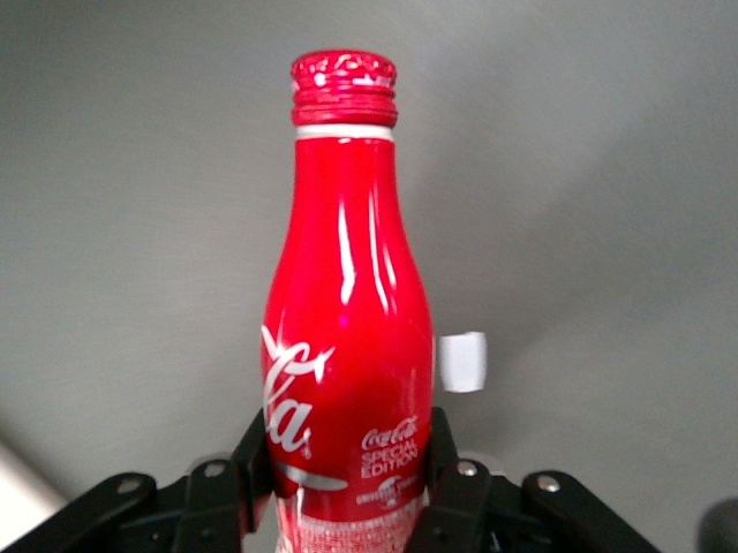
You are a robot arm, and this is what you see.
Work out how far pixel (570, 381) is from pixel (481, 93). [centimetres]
~13.8 centimetres
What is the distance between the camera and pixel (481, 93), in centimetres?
~19.0 centimetres
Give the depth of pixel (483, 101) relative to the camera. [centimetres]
~19.1 centimetres
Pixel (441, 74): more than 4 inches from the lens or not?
yes
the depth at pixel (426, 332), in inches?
~4.6 inches
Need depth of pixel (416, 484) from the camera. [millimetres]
~124 millimetres
